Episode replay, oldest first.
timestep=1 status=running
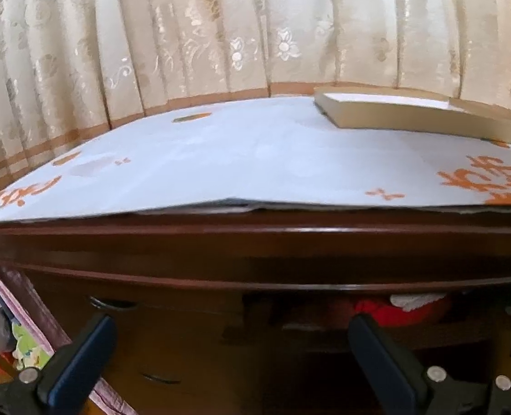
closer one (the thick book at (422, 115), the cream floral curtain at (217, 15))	thick book
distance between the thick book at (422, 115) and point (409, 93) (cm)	28.8
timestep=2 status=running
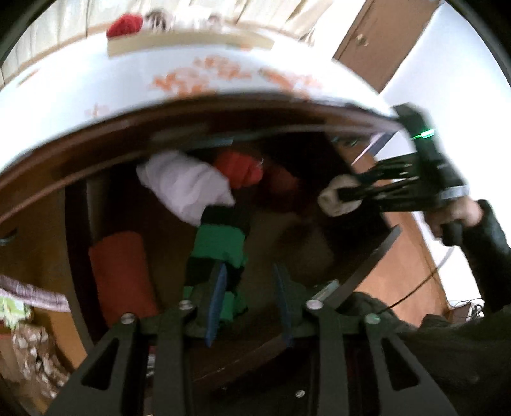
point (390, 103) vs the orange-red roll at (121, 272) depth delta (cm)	104.9
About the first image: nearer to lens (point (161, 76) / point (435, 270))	point (435, 270)
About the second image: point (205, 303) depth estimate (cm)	8.2
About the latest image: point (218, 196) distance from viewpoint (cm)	26.5
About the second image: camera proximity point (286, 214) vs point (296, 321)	point (296, 321)
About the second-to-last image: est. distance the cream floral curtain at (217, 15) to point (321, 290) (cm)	65.7
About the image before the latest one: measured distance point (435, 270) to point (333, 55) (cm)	60.3
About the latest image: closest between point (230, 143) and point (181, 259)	point (181, 259)
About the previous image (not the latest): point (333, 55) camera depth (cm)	57.5
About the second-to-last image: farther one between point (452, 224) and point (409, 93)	point (409, 93)
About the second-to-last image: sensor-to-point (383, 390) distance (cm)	7.0
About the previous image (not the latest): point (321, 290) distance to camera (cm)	15.1
